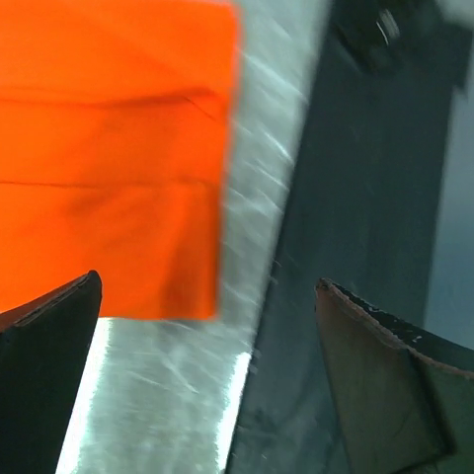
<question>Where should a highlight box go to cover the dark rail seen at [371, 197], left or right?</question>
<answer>Right</answer>
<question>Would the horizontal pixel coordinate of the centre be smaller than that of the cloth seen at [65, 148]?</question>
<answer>No</answer>
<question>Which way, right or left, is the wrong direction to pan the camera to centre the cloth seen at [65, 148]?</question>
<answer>Right</answer>
